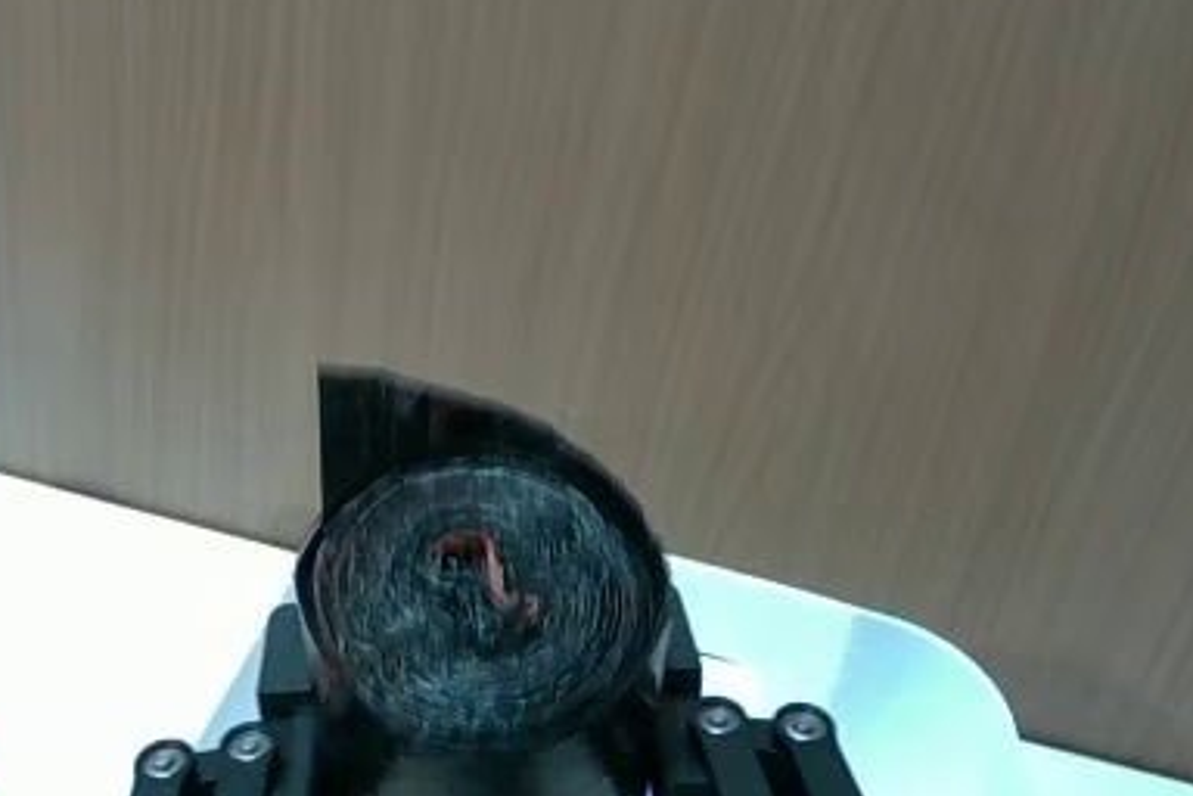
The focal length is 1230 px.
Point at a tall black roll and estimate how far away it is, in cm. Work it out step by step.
Location: (486, 573)
Edges: (312, 638), (663, 638)
Apparent span = 663 − 312 = 351 px
True span ≈ 3.7 cm
Distance = focal length × true span / apparent span = 1230 × 3.7 / 351 = 13.0 cm
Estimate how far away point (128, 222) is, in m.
0.461
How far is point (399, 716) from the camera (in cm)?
12.2
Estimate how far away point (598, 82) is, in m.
0.395
